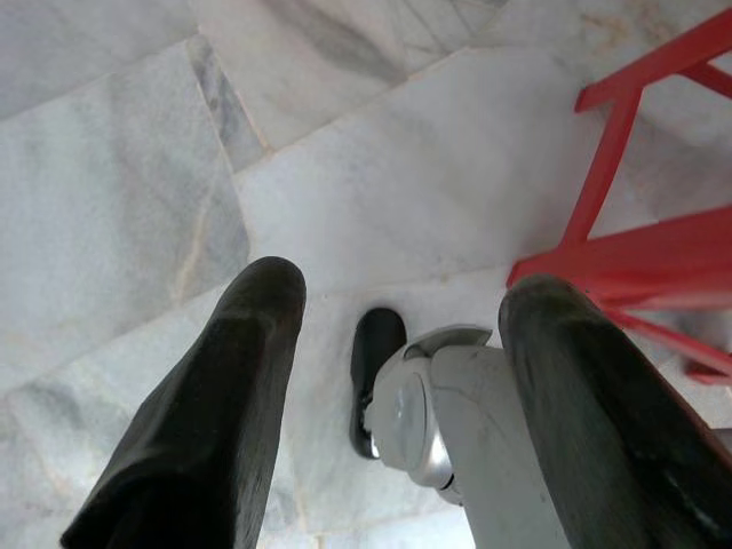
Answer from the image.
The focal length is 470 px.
Query: Point (93, 63) — depth?
Result: 635 millimetres
Query: Which object lies further away from the lens, point (532, 294) or point (595, 66)?
Result: point (595, 66)
Query: How far is the marble floor near (137, 172) from where the picture was taken?
Result: 630 millimetres
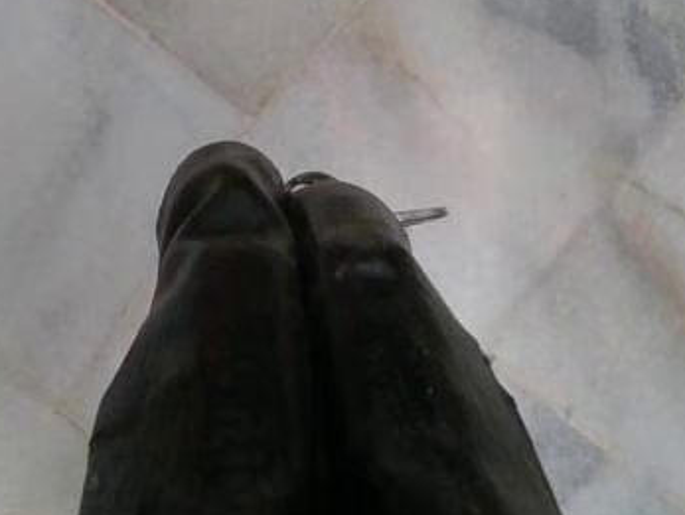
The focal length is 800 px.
Query: Point (99, 34) — depth?
Result: 650 millimetres
Query: How far is point (480, 117) from where the picture was taken?
Result: 707 millimetres
